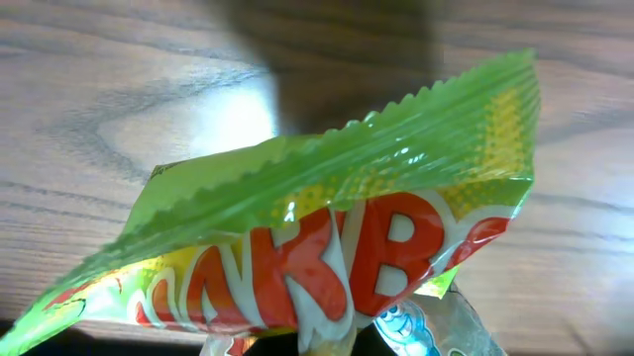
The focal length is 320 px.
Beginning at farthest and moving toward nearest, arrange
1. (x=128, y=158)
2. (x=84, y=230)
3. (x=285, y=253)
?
(x=84, y=230) > (x=128, y=158) > (x=285, y=253)

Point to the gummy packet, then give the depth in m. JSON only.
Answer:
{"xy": [327, 237], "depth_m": 0.073}

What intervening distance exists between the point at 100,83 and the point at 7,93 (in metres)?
0.045

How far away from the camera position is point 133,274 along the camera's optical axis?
8.5 centimetres

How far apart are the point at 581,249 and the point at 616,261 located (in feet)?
0.080

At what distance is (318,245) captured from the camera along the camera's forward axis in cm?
7.2

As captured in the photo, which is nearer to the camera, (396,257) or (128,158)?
(396,257)

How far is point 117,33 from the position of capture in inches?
5.16

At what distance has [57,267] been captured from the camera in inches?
7.88

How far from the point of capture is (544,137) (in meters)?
0.148

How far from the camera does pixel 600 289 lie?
194mm

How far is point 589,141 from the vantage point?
0.148m

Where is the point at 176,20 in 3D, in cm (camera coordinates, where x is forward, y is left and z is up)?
(12.8, 5.7, 6.4)

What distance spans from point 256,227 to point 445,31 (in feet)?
0.356

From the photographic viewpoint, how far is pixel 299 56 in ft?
0.438

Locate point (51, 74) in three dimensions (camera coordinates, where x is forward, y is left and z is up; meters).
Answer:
(0.141, 0.118, 0.046)

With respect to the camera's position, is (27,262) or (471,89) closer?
(471,89)

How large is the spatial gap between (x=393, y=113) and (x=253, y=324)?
5.7 cm
